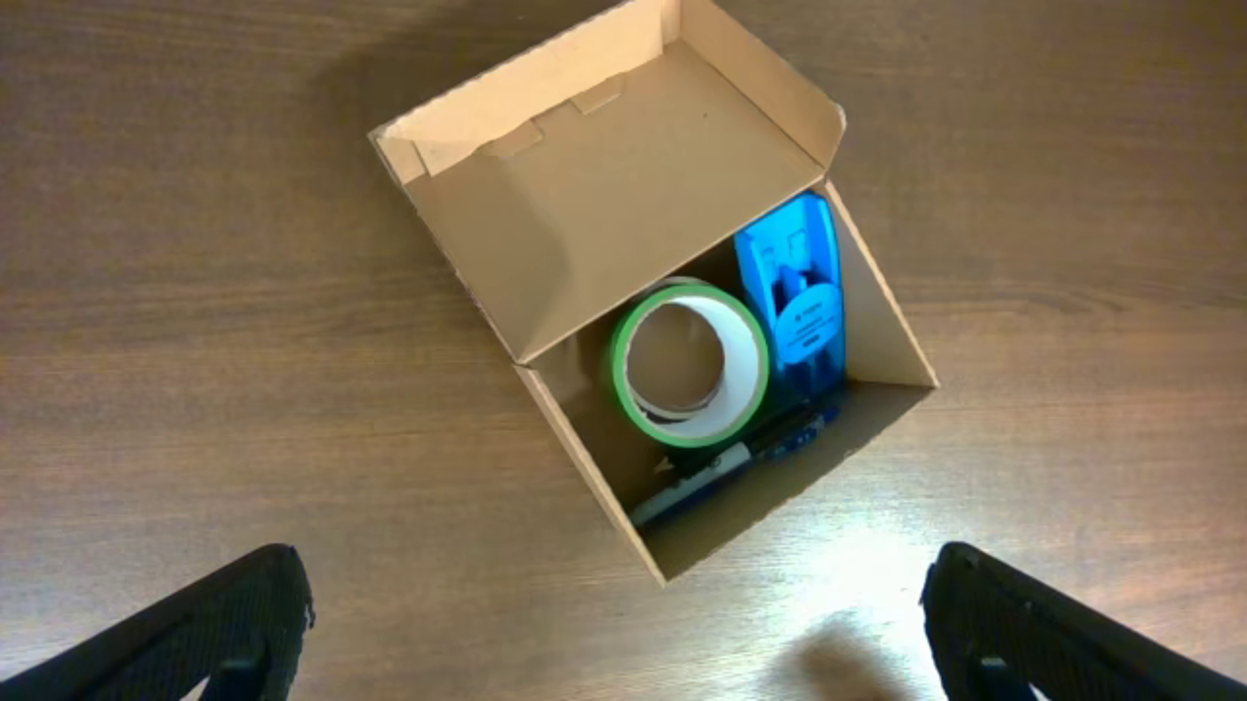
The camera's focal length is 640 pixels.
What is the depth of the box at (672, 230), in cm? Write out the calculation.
Physical size: about 28.1 cm
Edges: (551, 39), (825, 472)
Size in the image = sqrt((825 - 551)^2 + (472 - 39)^2) = 512 px
Distance = focal length * physical size / size in the image = 640 * 28.1 / 512 = 35.1 cm
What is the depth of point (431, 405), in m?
0.394
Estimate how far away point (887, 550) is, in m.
0.463
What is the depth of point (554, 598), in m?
0.410
